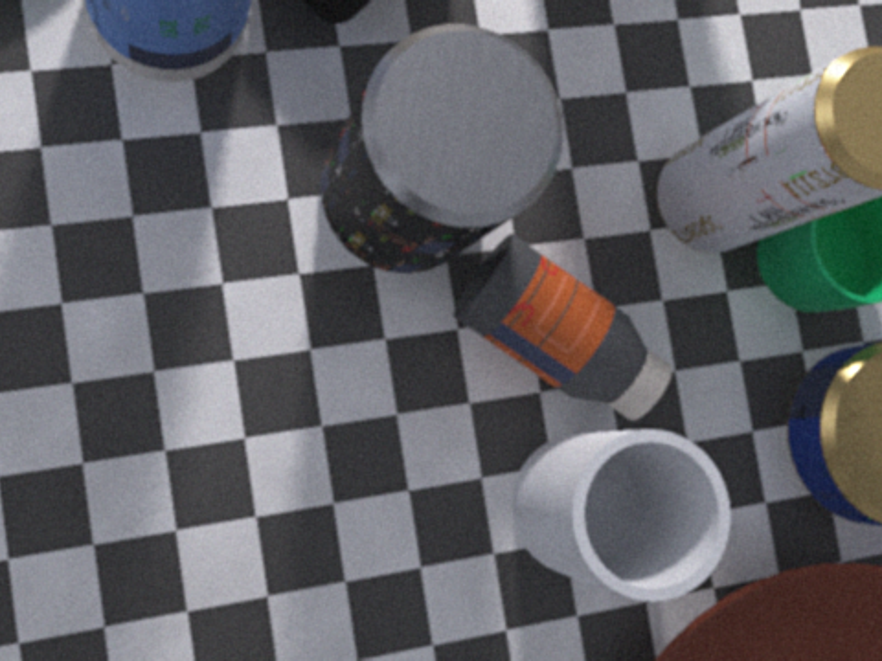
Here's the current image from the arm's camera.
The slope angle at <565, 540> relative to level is 90 degrees.
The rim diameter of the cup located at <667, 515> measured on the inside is 56mm.
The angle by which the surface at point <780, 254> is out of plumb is 3 degrees.
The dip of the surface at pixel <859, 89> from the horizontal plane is 0 degrees.
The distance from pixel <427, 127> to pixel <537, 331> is 113mm.
